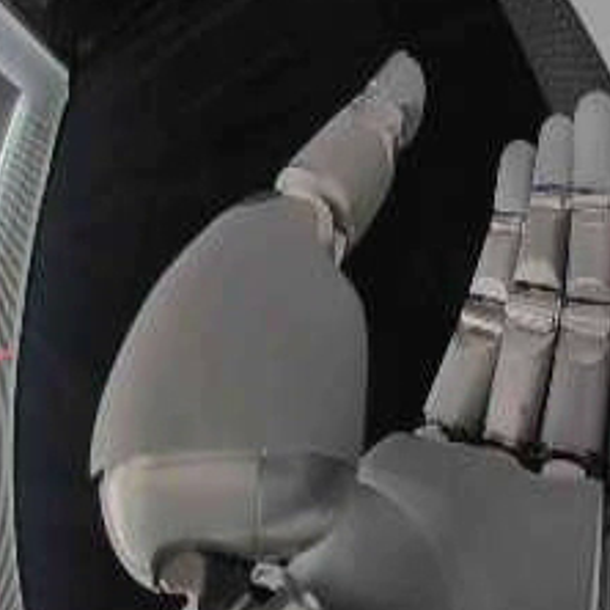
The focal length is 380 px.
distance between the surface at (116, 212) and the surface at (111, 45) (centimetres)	64.1
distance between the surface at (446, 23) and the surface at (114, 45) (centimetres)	129.7
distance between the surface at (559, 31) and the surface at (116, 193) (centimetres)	129.6
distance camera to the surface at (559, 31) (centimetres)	18.2
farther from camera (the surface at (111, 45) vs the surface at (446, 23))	surface at (111, 45)
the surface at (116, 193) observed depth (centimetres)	119.2
